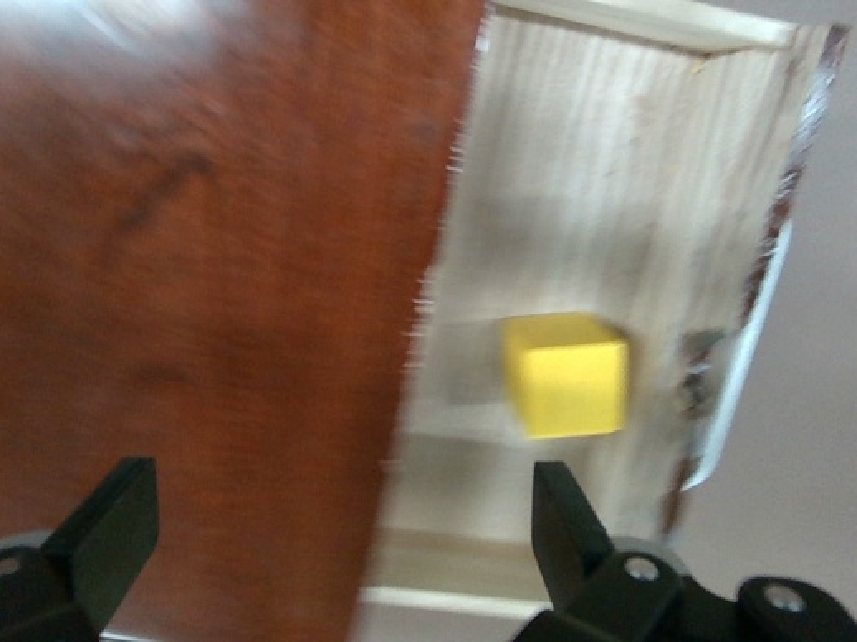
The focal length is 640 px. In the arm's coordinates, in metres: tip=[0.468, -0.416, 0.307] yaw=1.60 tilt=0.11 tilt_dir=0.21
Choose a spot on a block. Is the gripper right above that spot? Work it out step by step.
Block: at (564, 359)
Where the gripper would land: (354, 355)
Gap right in the image ≈ 0.101 m
Gap up in the image ≈ -0.021 m
Image right, in the arm's axes = (cos(yaw), sin(yaw)) = (cos(1.60), sin(1.60)) = (-0.029, 1.000)
Image up, in the arm's axes = (-sin(yaw), cos(yaw)) = (-1.000, -0.029)
Move = gap right × image right + gap up × image up = 0.101 × (-0.029, 1.000) + (-0.021) × (-1.000, -0.029) = (0.018, 0.102) m
New position = tip + move = (0.468, -0.416) + (0.018, 0.102) = (0.486, -0.314) m
Distance to move = √(0.018² + 0.102²) = 0.104 m
Lined up (within 0.02 m)? 0.104 ≥ 0.02, so no
